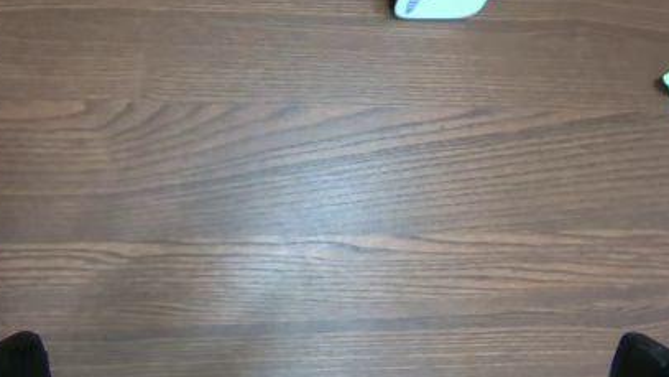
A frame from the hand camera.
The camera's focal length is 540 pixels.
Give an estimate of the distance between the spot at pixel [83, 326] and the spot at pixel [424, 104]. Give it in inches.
approx 14.1 inches

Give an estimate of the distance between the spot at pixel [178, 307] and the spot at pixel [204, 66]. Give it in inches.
approx 8.4 inches

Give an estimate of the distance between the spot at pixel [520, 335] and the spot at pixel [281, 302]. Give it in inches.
approx 8.6 inches

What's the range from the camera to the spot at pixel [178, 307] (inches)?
Roughly 17.5 inches.

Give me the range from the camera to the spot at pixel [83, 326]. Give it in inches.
Estimated at 16.9 inches.

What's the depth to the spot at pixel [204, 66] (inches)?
The depth is 19.0 inches.

